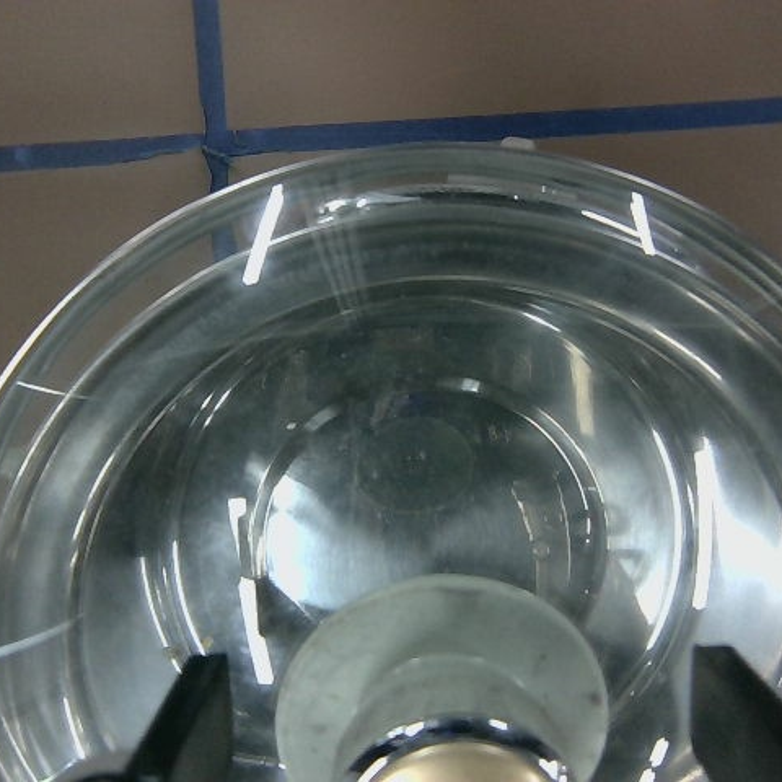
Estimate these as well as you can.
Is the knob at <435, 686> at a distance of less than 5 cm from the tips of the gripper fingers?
Yep.
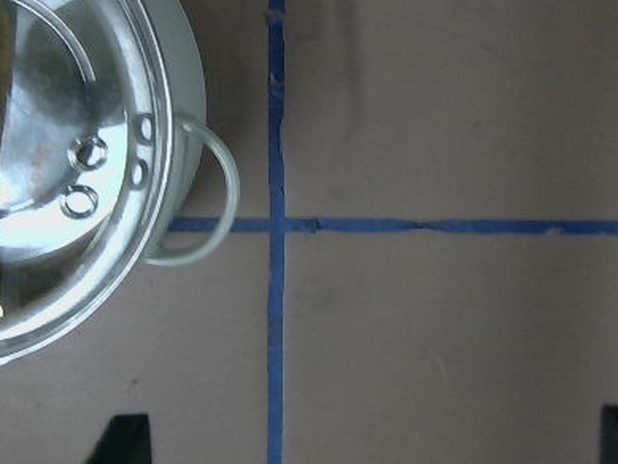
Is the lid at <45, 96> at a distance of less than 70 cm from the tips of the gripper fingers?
Yep.
